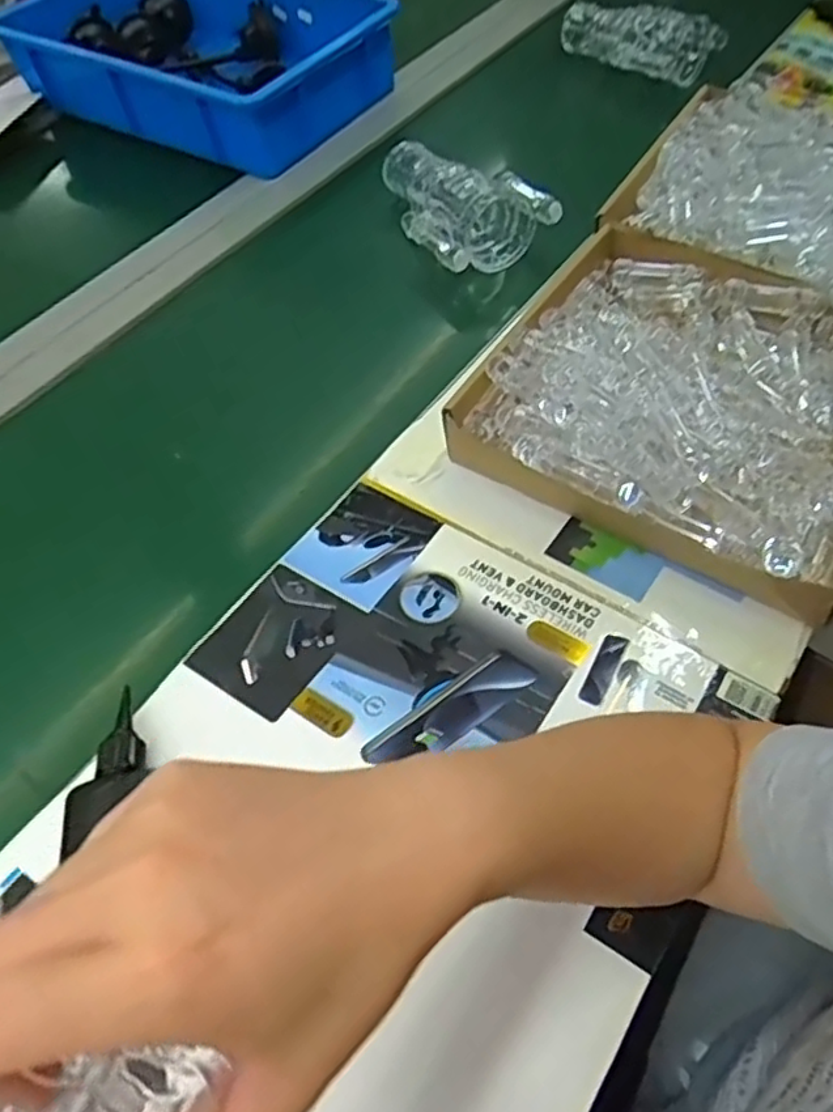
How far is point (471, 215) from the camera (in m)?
0.743
